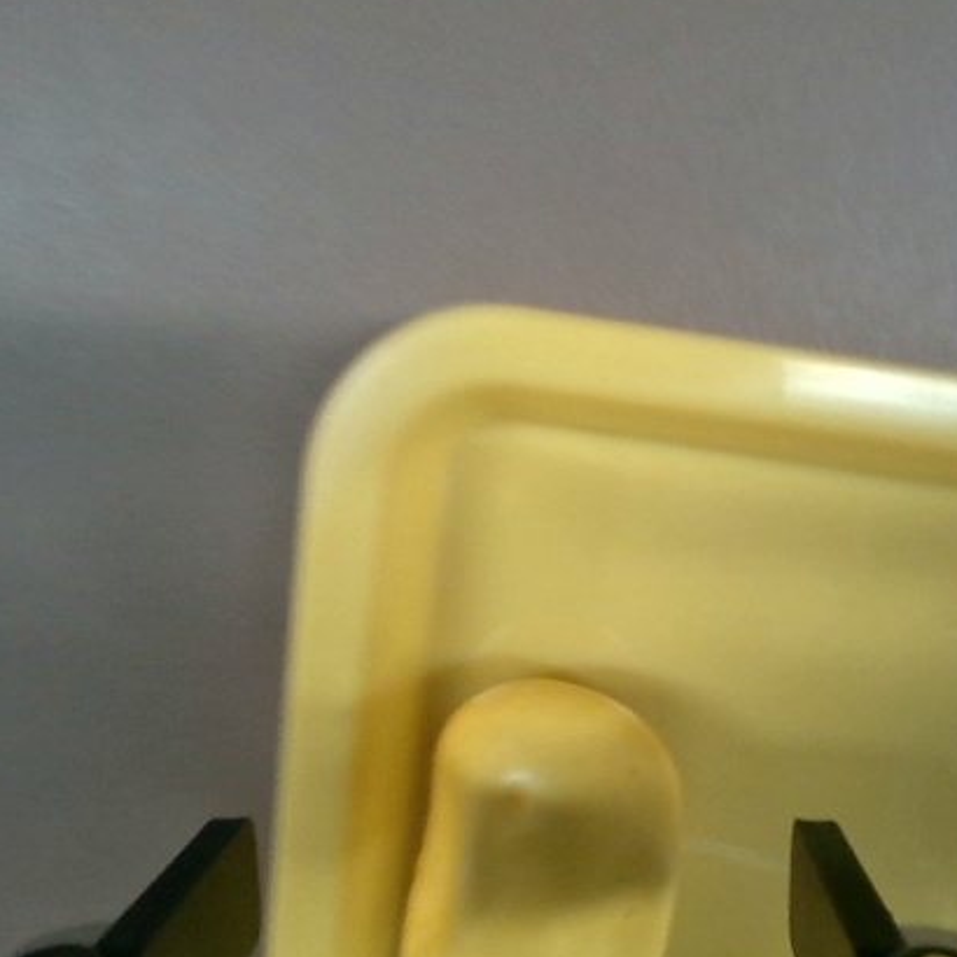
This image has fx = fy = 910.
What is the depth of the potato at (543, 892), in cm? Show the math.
Physical size ≈ 5.9 cm
Opposite edges: (416, 867), (670, 917)
Size in the image = √((670 - 416)² + (917 - 867)²) = 259 px
Depth = focal length · physical size / size in the image = 910 · 5.9 / 259 = 20.7 cm
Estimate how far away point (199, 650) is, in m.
0.210
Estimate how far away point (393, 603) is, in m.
0.205
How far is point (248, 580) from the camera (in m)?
0.208
